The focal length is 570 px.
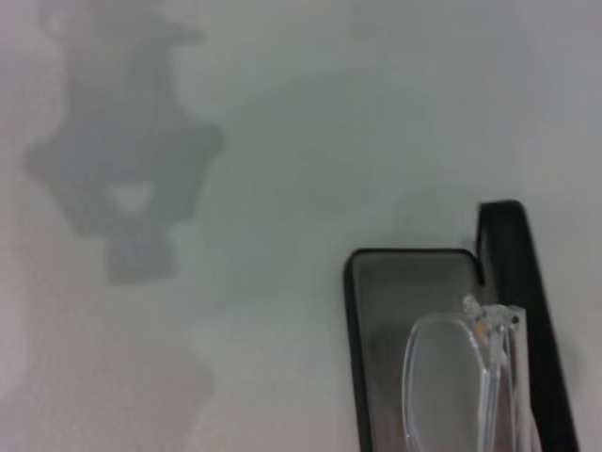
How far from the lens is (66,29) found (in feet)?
0.990

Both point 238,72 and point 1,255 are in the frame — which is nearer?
point 1,255

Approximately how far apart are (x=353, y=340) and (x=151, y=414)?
0.306ft

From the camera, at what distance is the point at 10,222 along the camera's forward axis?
256mm

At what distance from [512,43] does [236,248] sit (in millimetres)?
223

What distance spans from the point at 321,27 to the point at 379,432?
0.738 feet

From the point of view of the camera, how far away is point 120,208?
0.883ft

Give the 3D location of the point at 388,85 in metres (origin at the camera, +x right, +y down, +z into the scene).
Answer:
(0.047, -0.082, 0.330)

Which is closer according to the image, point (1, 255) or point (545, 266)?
point (1, 255)

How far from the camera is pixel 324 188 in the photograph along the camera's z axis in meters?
0.296

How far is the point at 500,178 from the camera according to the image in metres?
0.318

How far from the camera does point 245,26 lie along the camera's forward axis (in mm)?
326

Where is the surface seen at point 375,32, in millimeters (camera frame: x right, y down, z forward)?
(41, -117, 343)

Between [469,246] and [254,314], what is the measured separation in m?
0.119

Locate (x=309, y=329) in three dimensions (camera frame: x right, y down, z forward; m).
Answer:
(0.001, 0.047, 0.266)

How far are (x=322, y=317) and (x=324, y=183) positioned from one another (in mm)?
72

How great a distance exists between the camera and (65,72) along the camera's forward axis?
292mm

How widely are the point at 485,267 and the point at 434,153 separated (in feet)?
0.316

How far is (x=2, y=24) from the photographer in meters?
0.295

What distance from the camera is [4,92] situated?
0.281 m
